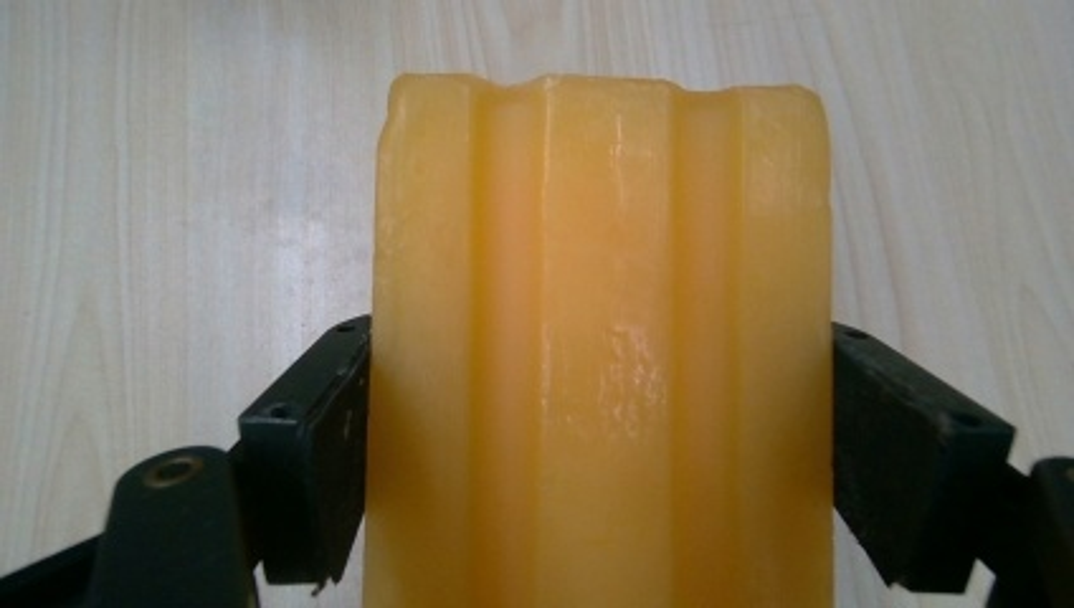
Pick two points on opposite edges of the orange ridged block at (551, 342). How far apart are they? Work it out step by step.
Physical span ≈ 6.7 cm
Opposite edges: (376, 342), (829, 342)
Apparent span = 829 - 376 = 453 px
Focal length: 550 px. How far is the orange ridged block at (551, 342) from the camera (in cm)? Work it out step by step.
Distance = focal length × physical span / apparent span = 550 × 6.7 / 453 = 8.1 cm
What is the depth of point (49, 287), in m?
0.204
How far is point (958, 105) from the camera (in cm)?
22.7
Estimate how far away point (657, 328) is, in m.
0.078
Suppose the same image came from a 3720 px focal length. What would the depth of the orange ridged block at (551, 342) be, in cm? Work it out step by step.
Distance = focal length × physical span / apparent span = 3720 × 6.7 / 453 = 55.0 cm
